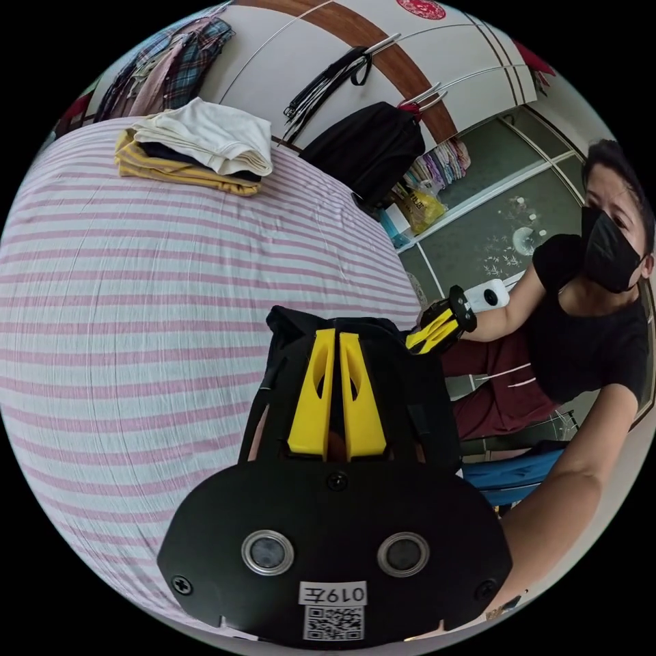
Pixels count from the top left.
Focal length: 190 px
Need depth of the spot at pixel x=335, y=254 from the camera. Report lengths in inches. 22.1
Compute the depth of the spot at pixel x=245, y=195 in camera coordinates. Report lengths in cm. 38.5
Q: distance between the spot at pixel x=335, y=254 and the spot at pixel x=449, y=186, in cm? 266.5
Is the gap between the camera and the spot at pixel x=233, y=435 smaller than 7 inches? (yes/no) no
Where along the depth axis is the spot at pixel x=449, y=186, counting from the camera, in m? 1.845
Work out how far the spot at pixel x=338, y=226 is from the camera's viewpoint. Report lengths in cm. 63.0
